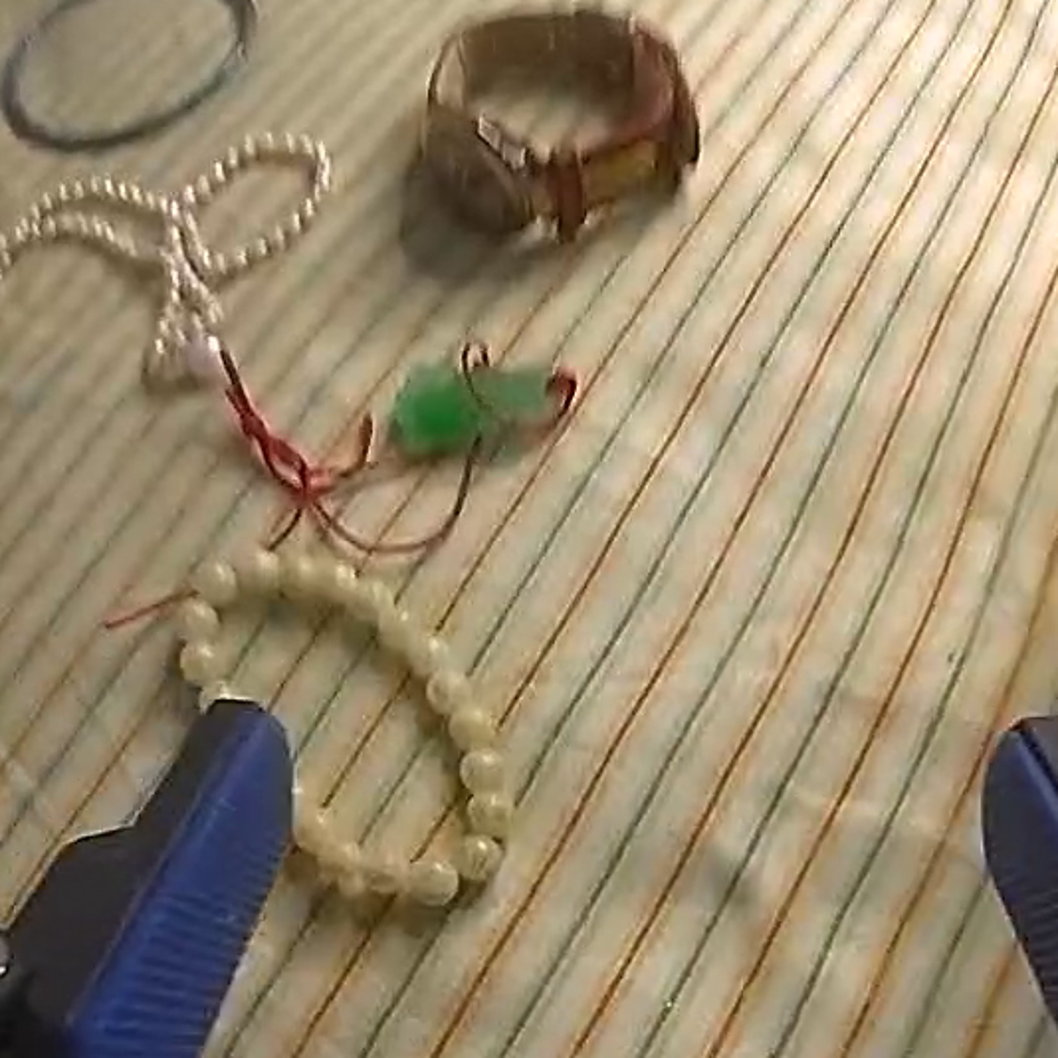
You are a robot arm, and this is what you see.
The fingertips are 7cm off the tabletop.
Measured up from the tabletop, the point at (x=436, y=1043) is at 0cm.
